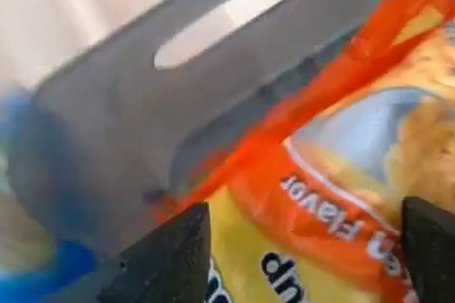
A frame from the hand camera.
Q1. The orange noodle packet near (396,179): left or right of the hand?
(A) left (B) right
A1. (B) right

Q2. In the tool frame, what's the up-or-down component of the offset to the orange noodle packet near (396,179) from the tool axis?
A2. Up: 0.014 metres

